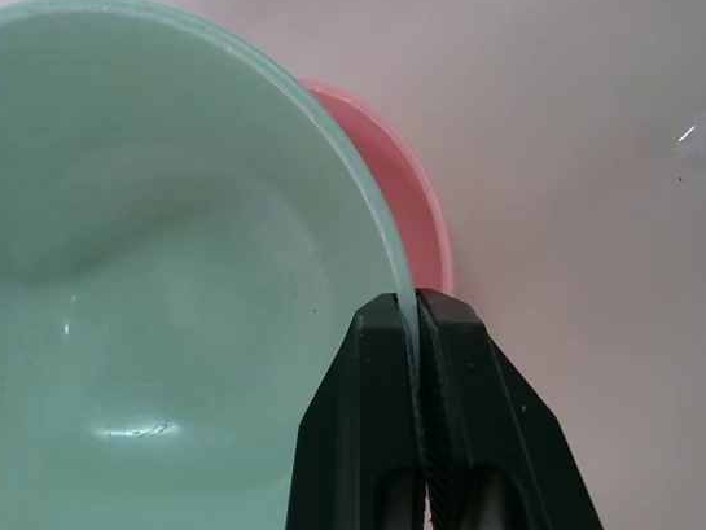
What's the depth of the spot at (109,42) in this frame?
9.2 cm.
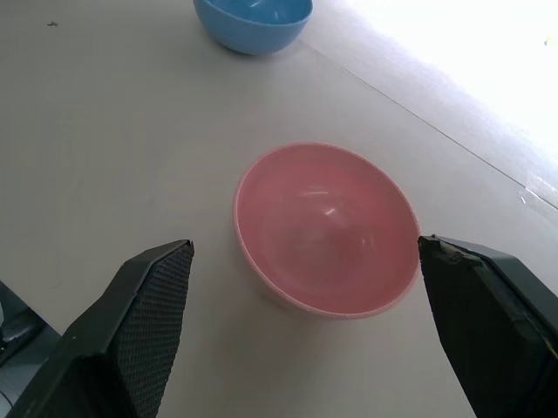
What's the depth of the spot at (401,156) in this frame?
34.2 cm.
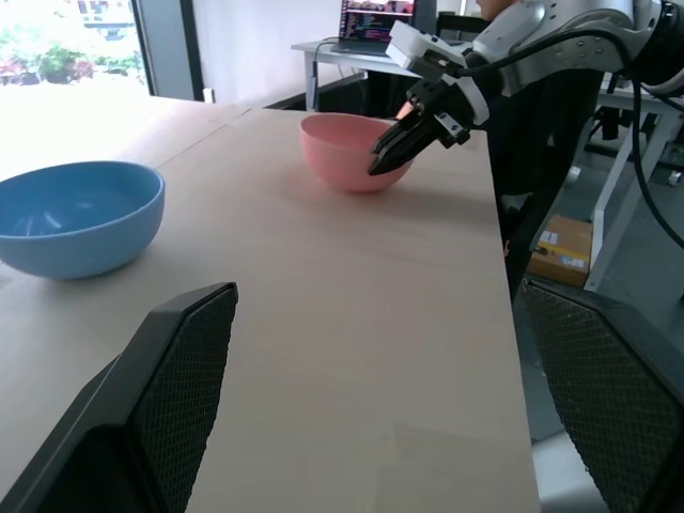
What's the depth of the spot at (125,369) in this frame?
6.5 cm.
